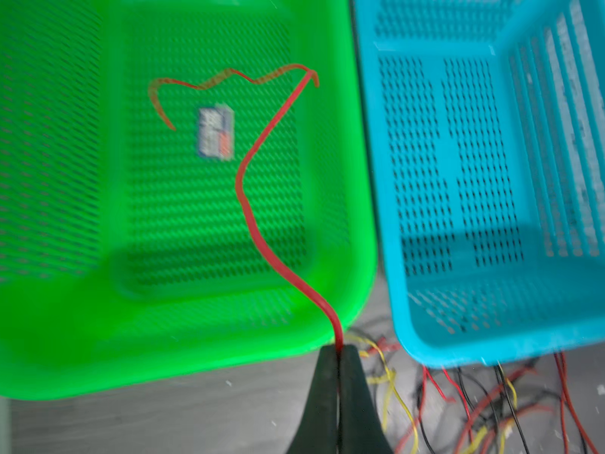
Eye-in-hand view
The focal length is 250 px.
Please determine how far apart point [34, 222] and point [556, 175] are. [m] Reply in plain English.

The actual distance between point [34, 222] and point [556, 175] is close to 0.482 meters.

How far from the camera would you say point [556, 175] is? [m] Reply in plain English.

Point [556, 175] lies at roughly 0.252 meters from the camera.

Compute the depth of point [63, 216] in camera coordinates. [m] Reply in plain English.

In this image, the depth of point [63, 216] is roughly 0.227 meters.

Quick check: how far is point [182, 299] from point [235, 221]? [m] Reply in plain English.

As the crow flies, point [182, 299] to point [235, 221] is 0.082 meters.

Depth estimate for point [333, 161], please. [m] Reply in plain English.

Point [333, 161] lies at roughly 0.209 meters from the camera.

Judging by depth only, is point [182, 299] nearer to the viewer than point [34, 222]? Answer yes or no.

No

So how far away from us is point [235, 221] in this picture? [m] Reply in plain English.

From where the picture was taken, point [235, 221] is about 0.268 meters away.

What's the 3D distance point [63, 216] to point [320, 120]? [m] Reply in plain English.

Taking depth into account, point [63, 216] and point [320, 120] are 0.222 meters apart.

